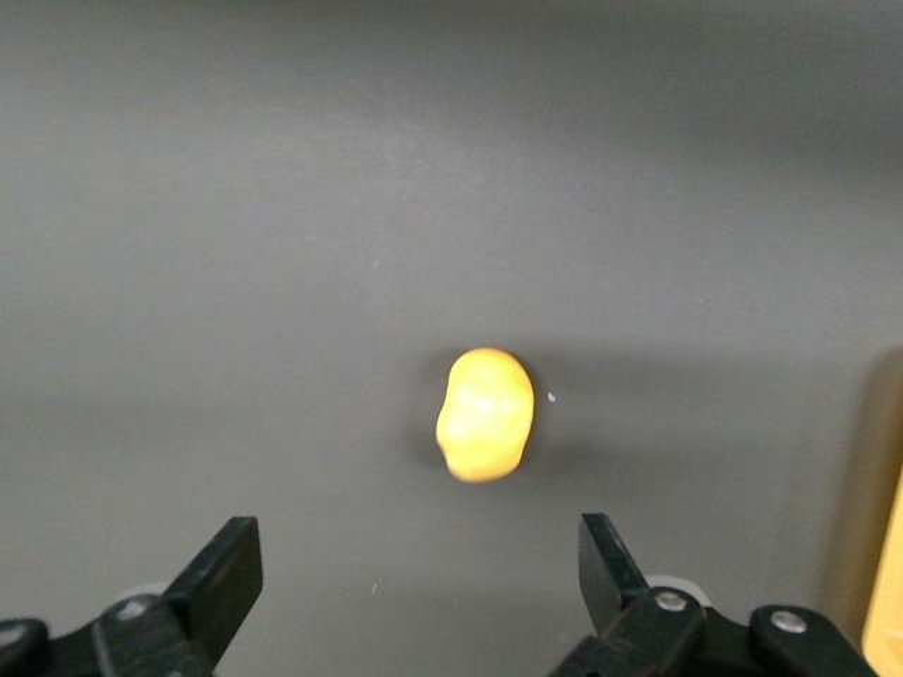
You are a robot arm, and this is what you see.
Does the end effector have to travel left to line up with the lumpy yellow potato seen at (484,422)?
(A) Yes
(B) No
(B)
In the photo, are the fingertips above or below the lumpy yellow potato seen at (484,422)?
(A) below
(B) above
(A)
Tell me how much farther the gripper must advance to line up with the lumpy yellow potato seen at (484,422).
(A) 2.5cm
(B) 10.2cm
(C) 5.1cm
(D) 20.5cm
(D)
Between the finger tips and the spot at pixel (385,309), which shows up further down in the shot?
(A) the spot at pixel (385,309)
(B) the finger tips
(B)
